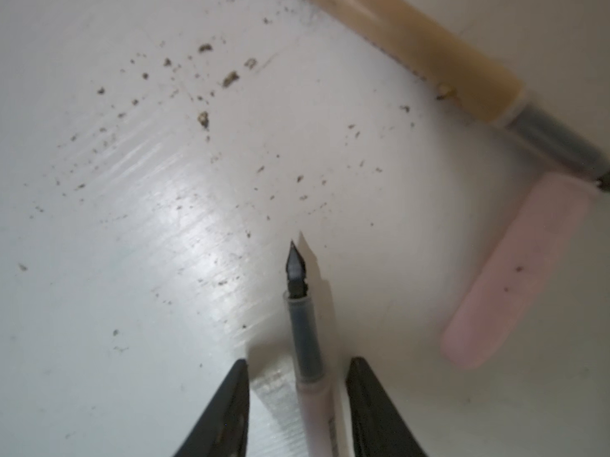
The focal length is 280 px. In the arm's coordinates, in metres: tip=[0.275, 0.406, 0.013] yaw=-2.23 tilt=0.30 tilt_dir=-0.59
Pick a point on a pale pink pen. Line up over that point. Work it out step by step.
Pale pink pen: pixel (316, 410)
Spot straight below the gripper: (296, 375)
Offset right in the picture: about 0.007 m
Offset up in the picture: about -0.011 m
Picture right, in the arm's axes = (cos(yaw), sin(yaw)) = (cos(-2.23), sin(-2.23)) = (-0.612, -0.790)
Picture up, in the arm's axes = (-sin(yaw), cos(yaw)) = (0.790, -0.612)
Move = offset right * picture right + offset up * picture up = 0.007 * (-0.612, -0.790) + (-0.011) * (0.790, -0.612) = (-0.013, 0.001) m
Target = tip + move = (0.275, 0.406) + (-0.013, 0.001) = (0.262, 0.407) m
Length of the move = sqrt((-0.013)^2 + 0.001^2) = 0.013 m
Lined up before moving (within 0.02 m)? 0.013 < 0.02, so yes
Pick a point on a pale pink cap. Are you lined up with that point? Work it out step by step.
Pale pink cap: pixel (514, 272)
Spot straight below the gripper: (296, 375)
Offset right in the picture: about 0.066 m
Offset up in the picture: about 0.035 m
Picture right, in the arm's axes = (cos(yaw), sin(yaw)) = (cos(-2.23), sin(-2.23)) = (-0.612, -0.790)
Picture up, in the arm's axes = (-sin(yaw), cos(yaw)) = (0.790, -0.612)
Move = offset right * picture right + offset up * picture up = 0.066 * (-0.612, -0.790) + 0.035 * (0.790, -0.612) = (-0.013, -0.074) m
Target = tip + move = (0.275, 0.406) + (-0.013, -0.074) = (0.262, 0.332) m
Length of the move = sqrt((-0.013)^2 + (-0.074)^2) = 0.075 m
Lined up (within 0.02 m)? 0.075 >= 0.02, so no
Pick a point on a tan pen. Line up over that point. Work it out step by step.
Tan pen: pixel (410, 37)
Spot straight below the gripper: (296, 375)
Offset right in the picture: about 0.029 m
Offset up in the picture: about 0.095 m
Picture right, in the arm's axes = (cos(yaw), sin(yaw)) = (cos(-2.23), sin(-2.23)) = (-0.612, -0.790)
Picture up, in the arm's axes = (-sin(yaw), cos(yaw)) = (0.790, -0.612)
Move = offset right * picture right + offset up * picture up = 0.029 * (-0.612, -0.790) + 0.095 * (0.790, -0.612) = (0.057, -0.081) m
Target = tip + move = (0.275, 0.406) + (0.057, -0.081) = (0.332, 0.325) m
Length of the move = sqrt(0.057^2 + (-0.081)^2) = 0.099 m
Lined up before moving (within 0.02 m)? 0.099 >= 0.02, so no
